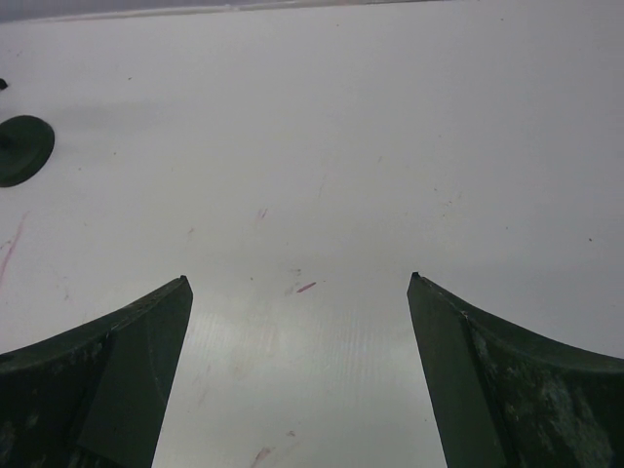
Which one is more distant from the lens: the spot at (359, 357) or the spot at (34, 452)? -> the spot at (359, 357)
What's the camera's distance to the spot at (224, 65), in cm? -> about 51.4 cm
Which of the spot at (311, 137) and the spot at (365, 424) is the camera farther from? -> the spot at (311, 137)
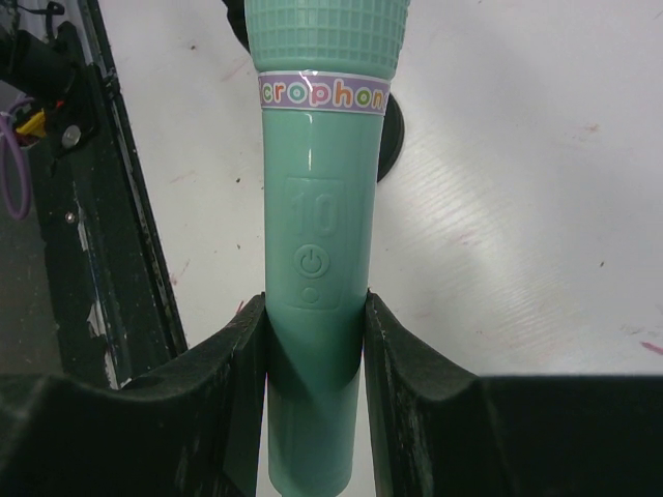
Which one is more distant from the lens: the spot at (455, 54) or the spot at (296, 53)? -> the spot at (455, 54)
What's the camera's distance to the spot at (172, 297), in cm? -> about 37.5 cm
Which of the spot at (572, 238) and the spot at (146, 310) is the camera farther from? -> the spot at (146, 310)
